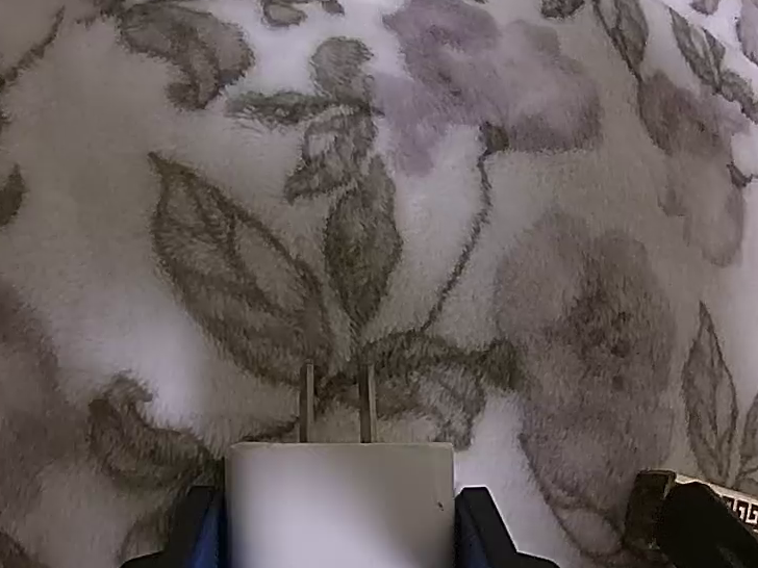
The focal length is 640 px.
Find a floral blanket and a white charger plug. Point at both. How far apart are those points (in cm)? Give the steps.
Floral blanket: pixel (20, 42), depth ≈ 12.3 cm
White charger plug: pixel (344, 559), depth ≈ 10.5 cm
Gap across the image ≈ 12.9 cm
Depth gap = 12.3 − 10.5 = 1.8 cm
Total distance = √(gap across the image² + depth gap²) = √(12.9² + 1.8²) = 13.0 cm
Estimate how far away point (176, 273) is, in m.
0.128
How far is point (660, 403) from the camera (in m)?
0.162
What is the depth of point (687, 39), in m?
0.183
